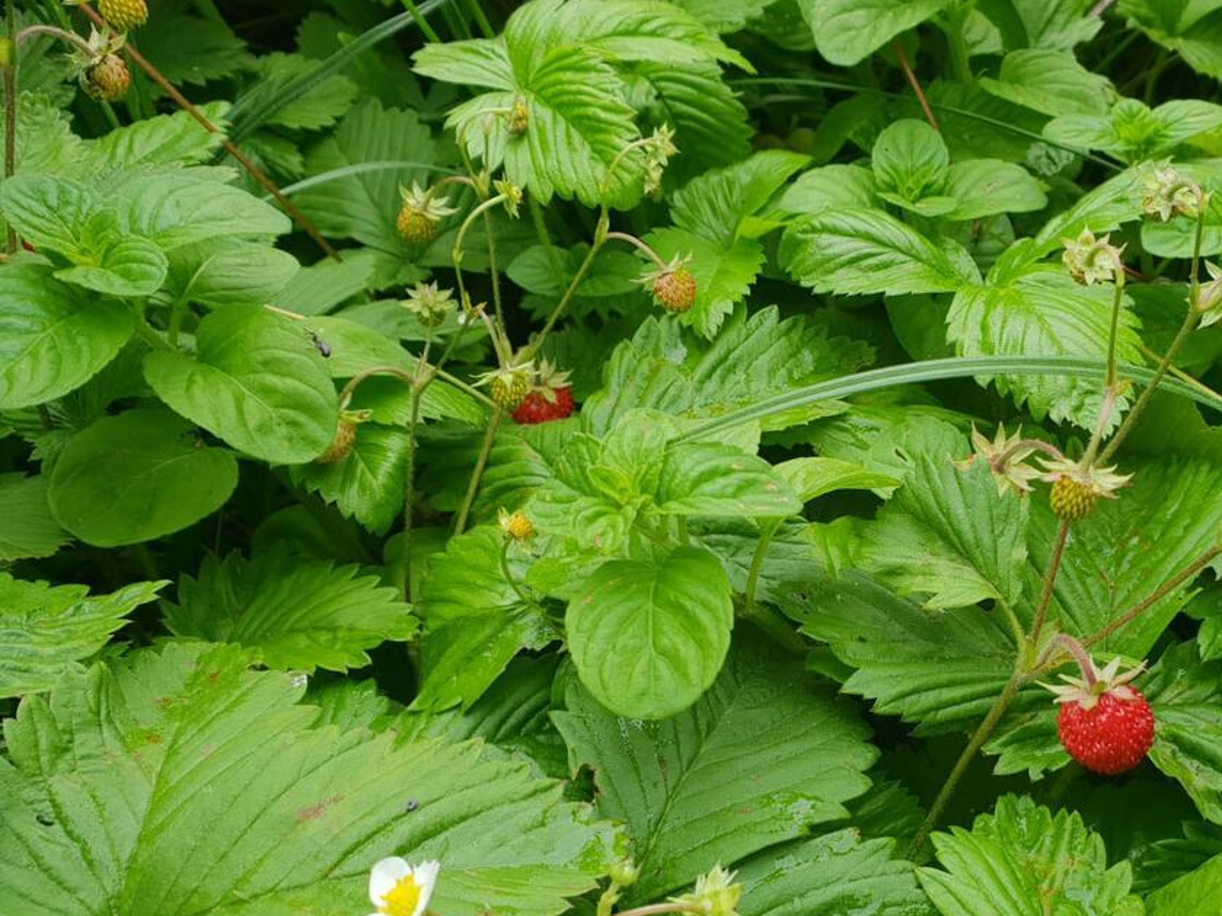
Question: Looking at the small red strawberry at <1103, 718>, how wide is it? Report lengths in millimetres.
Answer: 11 millimetres.

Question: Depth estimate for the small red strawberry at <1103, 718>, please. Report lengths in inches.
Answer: 9.0 inches.

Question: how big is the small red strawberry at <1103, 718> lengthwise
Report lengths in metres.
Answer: 0.016 metres.

